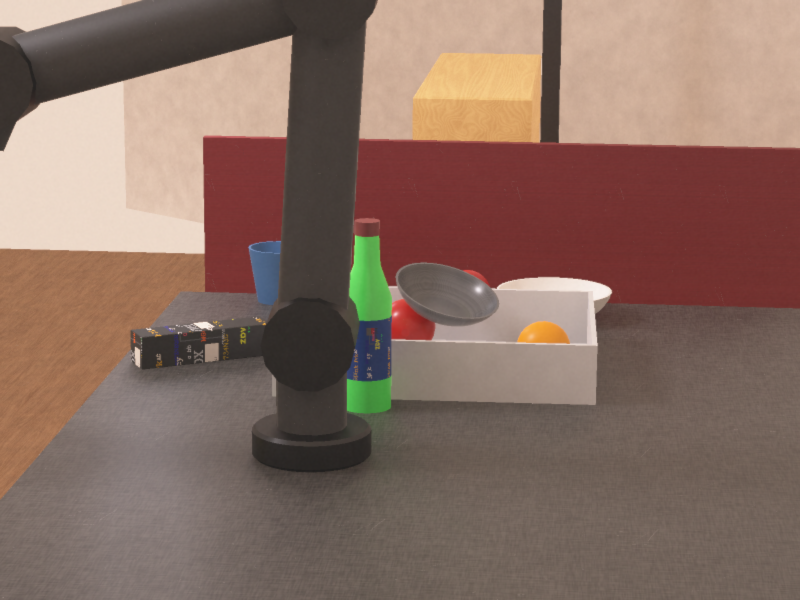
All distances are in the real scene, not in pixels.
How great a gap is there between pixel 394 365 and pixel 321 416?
27.8cm

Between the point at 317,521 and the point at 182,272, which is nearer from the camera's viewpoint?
the point at 317,521

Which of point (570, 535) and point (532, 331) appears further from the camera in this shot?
point (532, 331)

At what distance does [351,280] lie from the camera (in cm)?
246.2

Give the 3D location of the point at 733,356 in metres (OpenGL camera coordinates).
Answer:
(0.447, -0.076, -2.757)

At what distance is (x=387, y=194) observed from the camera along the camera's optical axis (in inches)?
130.57

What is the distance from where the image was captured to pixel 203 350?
2.701 meters

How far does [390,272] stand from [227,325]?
0.662m

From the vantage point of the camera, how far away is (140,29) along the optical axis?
85.92 inches

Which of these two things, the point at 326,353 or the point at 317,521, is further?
the point at 326,353

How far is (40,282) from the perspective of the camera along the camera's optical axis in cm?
701.3

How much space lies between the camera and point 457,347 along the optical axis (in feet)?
8.268

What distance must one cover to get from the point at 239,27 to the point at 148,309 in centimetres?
452.1

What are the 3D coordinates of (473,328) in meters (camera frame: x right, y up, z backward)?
(0.101, -0.039, -2.816)

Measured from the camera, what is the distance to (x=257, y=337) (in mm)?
2732

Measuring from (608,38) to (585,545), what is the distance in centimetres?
471.4

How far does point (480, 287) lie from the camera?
2750 mm
